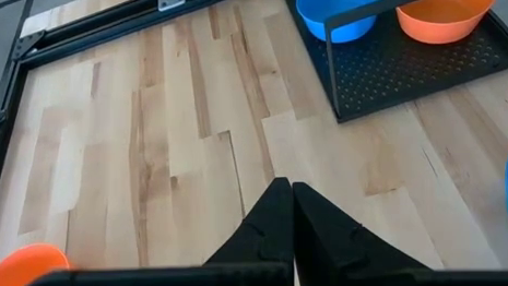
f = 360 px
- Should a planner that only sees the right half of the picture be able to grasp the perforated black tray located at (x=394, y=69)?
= yes
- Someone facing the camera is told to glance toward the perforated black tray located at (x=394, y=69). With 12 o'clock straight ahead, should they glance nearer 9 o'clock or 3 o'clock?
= 9 o'clock
